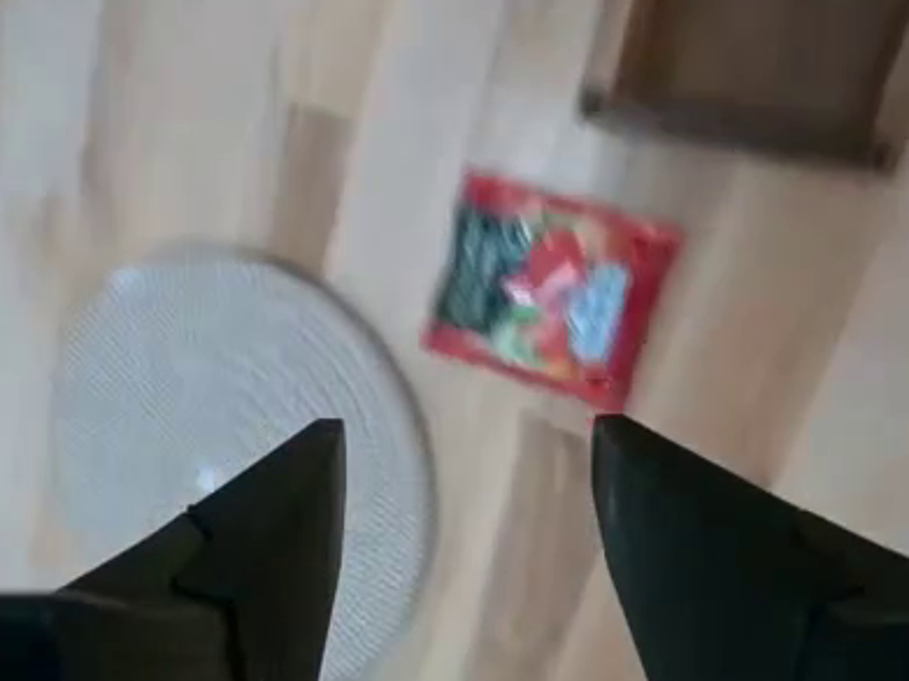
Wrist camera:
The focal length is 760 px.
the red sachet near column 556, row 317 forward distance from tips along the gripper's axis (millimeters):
147
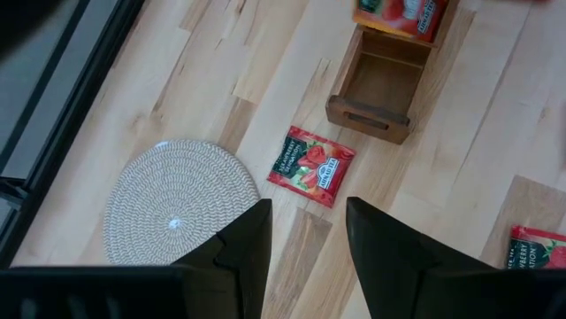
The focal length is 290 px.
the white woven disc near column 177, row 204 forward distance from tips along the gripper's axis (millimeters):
193
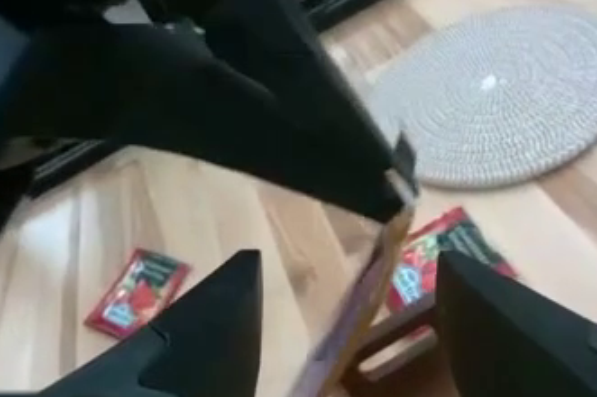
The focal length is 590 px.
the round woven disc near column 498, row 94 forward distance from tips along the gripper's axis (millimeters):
331
